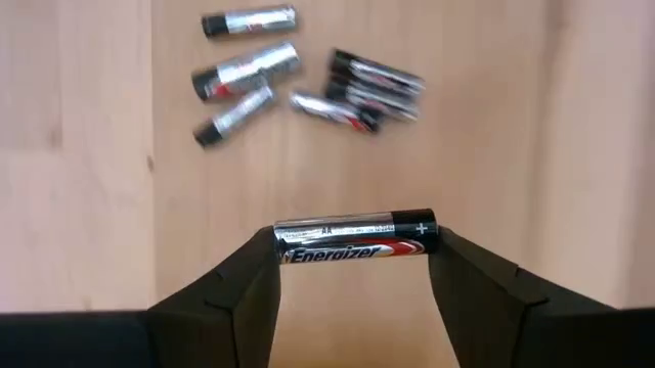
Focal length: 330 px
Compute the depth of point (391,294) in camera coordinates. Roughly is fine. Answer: 17 centimetres.
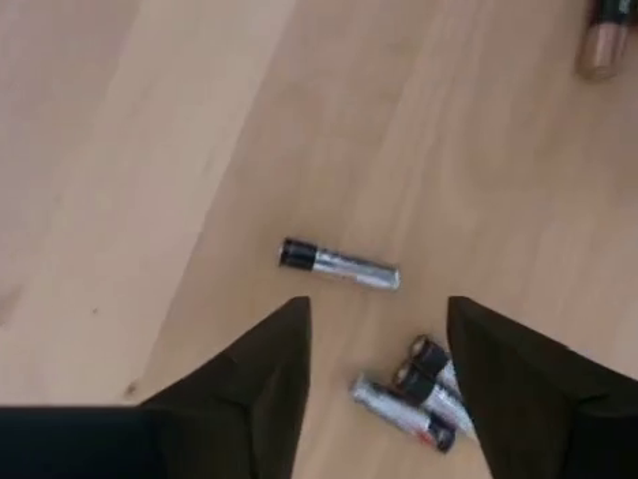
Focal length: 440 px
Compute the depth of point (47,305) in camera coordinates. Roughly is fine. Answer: 15 centimetres.
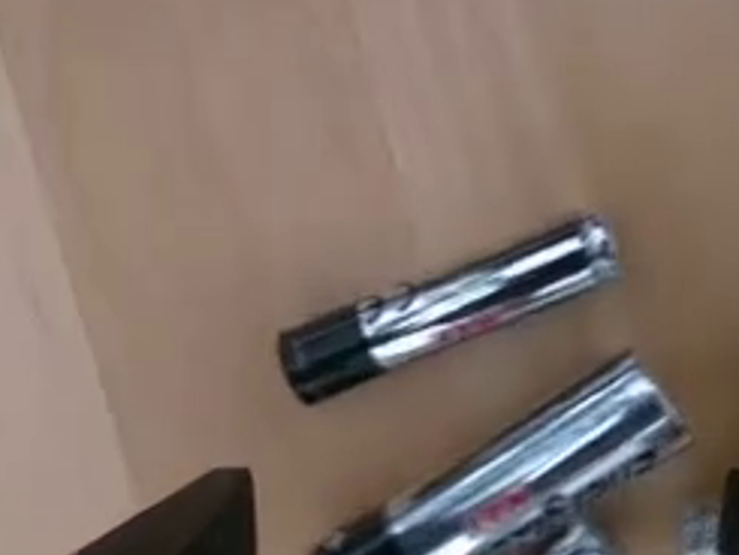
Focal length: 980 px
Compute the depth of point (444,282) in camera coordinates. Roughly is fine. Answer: 12 centimetres.
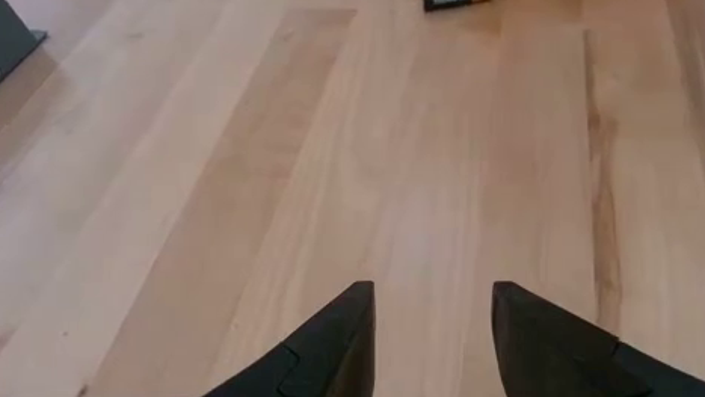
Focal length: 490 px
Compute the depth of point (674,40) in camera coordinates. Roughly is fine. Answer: 25 centimetres.
